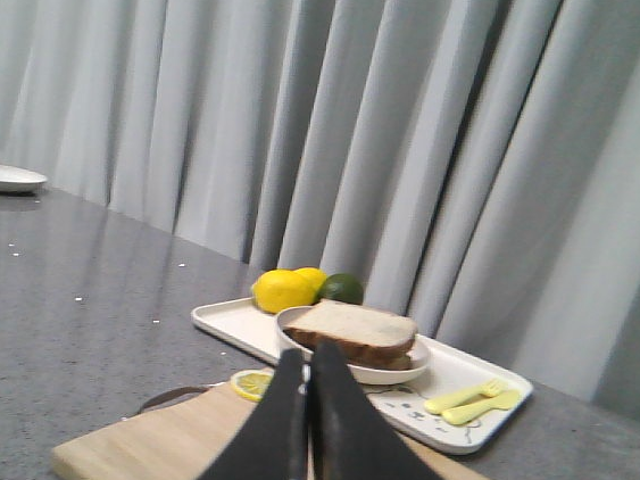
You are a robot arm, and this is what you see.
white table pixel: Not found.
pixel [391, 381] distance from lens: 60 cm.
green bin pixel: Green bin not visible.
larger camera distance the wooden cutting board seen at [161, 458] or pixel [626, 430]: Pixel [626, 430].
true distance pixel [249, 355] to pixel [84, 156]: 88 cm.
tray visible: Yes.
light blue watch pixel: Not in frame.
